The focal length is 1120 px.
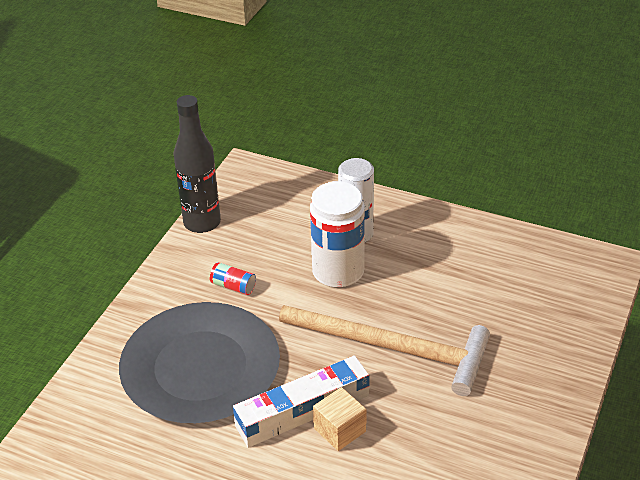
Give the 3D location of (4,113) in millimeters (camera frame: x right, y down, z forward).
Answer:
(-891, -357, 3170)

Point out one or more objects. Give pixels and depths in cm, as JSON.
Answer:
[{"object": "plate", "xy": [198, 362], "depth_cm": 156.0}, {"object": "block", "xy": [339, 418], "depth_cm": 142.6}]

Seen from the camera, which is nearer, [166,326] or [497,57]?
[166,326]

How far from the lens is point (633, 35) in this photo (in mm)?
3390

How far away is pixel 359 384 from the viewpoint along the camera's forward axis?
58.53 inches

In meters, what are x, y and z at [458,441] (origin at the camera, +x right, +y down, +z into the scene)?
(0.179, 0.261, 1.454)

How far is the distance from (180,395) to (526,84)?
1.978 meters

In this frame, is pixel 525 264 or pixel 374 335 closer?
pixel 374 335

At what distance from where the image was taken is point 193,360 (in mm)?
1563

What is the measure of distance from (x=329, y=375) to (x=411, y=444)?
0.458 ft

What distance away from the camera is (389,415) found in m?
1.489

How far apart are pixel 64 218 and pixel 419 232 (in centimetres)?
134.0

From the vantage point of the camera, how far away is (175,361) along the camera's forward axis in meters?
1.563

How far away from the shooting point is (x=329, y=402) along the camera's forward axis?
144.5 centimetres

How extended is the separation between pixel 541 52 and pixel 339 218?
1942 millimetres

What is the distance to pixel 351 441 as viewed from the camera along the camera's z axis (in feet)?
4.777

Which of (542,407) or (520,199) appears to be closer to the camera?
(542,407)

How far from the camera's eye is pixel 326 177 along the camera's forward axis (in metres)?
1.860
